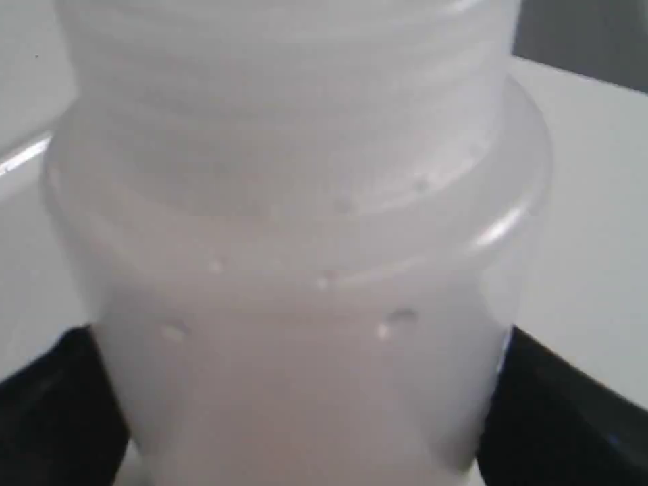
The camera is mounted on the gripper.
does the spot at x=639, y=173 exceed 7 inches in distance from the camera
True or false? True
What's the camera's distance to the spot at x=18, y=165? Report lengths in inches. 12.5
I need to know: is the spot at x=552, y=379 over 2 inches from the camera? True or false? True
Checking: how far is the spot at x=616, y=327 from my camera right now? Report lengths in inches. 11.8
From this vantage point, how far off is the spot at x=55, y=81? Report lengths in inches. 15.1
